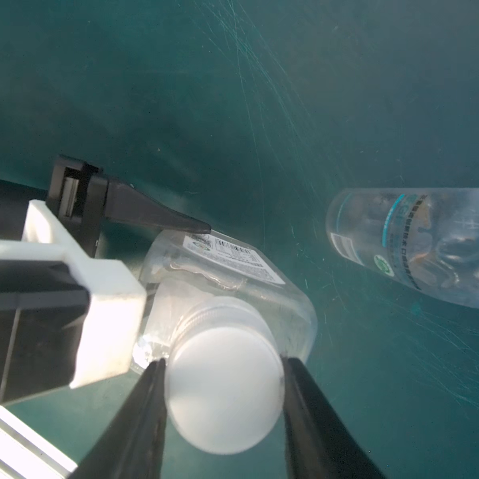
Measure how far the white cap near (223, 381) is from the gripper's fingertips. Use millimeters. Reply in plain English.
Something like 11 mm.
